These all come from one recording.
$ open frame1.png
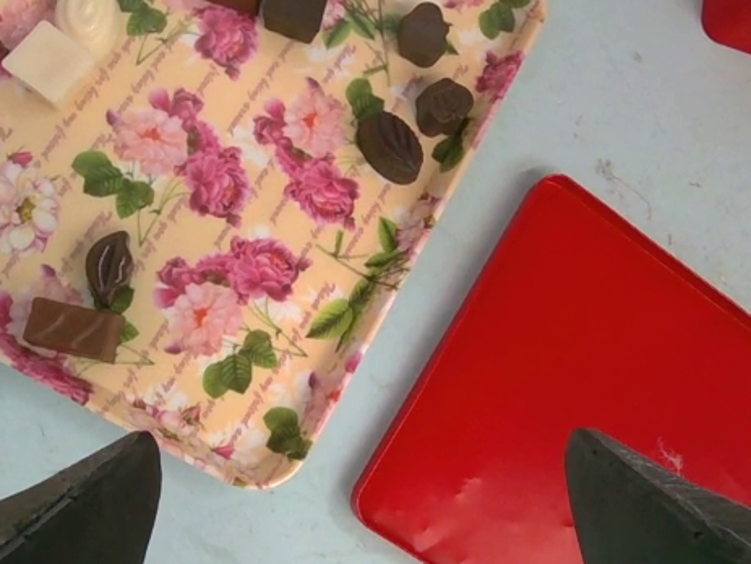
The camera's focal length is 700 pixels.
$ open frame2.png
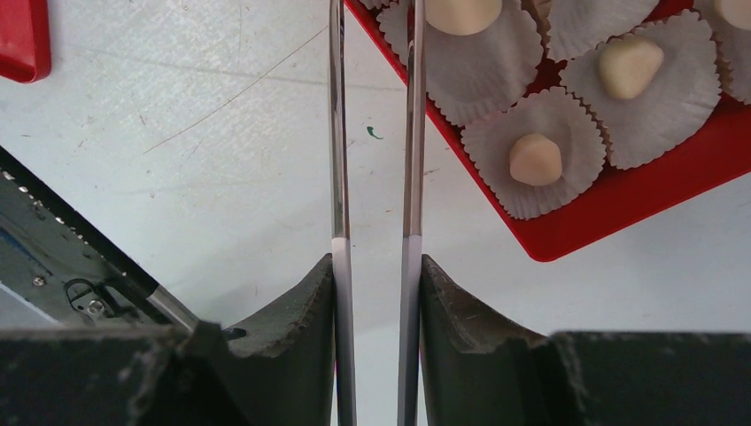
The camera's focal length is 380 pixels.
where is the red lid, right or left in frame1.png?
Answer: right
